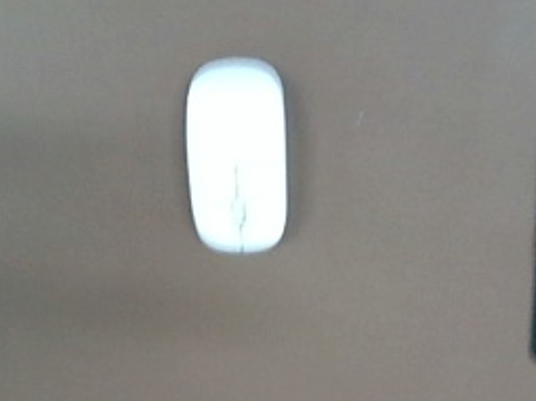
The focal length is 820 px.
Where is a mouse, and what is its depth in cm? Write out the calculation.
Location: (234, 97)
Opposite edges: (236, 57), (236, 252)
Size in pixels = 252 − 57 = 195 px
True size ≈ 11.8 cm
Distance = focal length × true size ÷ size in pixels = 820 × 11.8 ÷ 195 = 49.6 cm
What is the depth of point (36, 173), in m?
0.50
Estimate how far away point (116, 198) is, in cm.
50.6
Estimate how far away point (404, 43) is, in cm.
46.8
